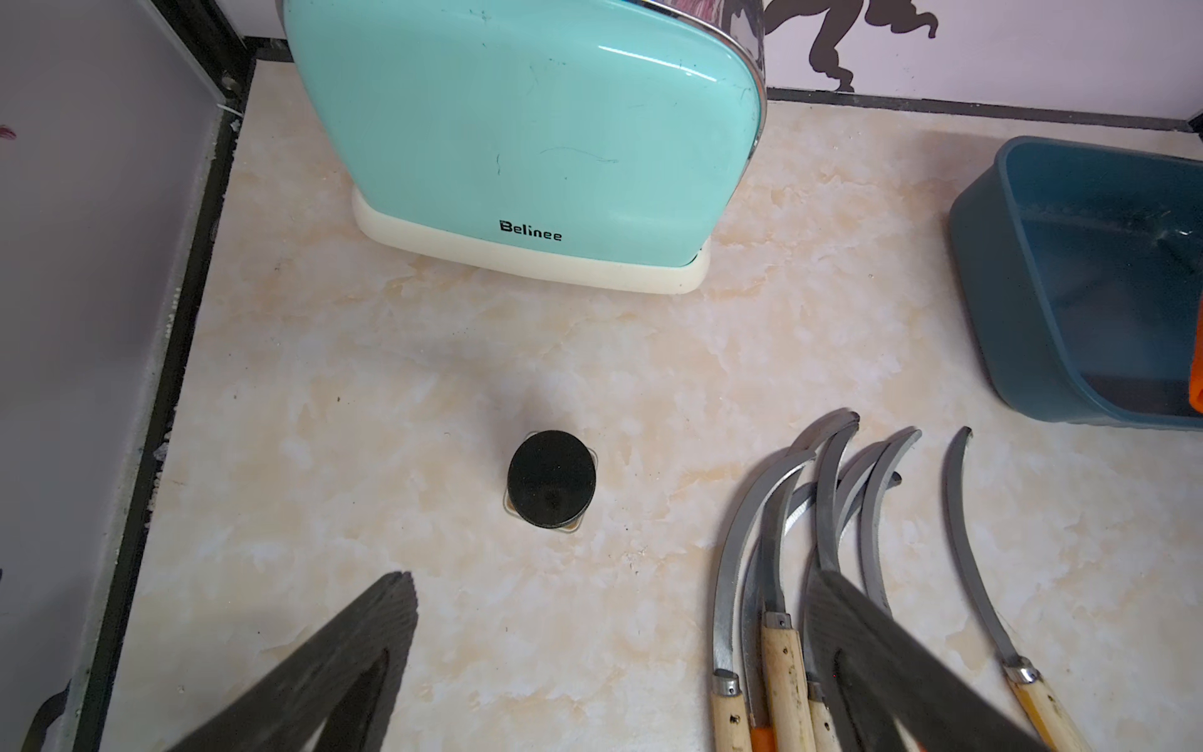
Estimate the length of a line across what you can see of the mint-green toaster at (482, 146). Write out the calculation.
Real size ≈ 23.4 cm
Edge pixels: (333, 146), (754, 146)
Apparent size = 754 - 333 = 421 px
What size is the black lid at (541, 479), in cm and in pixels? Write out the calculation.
Real size ≈ 4.1 cm
Edge pixels: (507, 479), (595, 479)
Apparent size = 595 - 507 = 88 px
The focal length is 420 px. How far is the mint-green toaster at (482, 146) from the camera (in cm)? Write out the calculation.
Distance from the camera = focal length * real size / apparent size = 420 * 23.4 / 421 = 23.3 cm
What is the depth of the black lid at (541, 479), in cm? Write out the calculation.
Distance from the camera = focal length * real size / apparent size = 420 * 4.1 / 88 = 19.6 cm
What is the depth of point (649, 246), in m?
0.294
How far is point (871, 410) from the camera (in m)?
0.354
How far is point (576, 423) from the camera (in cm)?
31.1
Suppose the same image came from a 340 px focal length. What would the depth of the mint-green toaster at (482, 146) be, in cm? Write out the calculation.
Distance from the camera = focal length * real size / apparent size = 340 * 23.4 / 421 = 18.9 cm
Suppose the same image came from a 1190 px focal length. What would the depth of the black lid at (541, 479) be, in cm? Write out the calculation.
Distance from the camera = focal length * real size / apparent size = 1190 * 4.1 / 88 = 55.4 cm
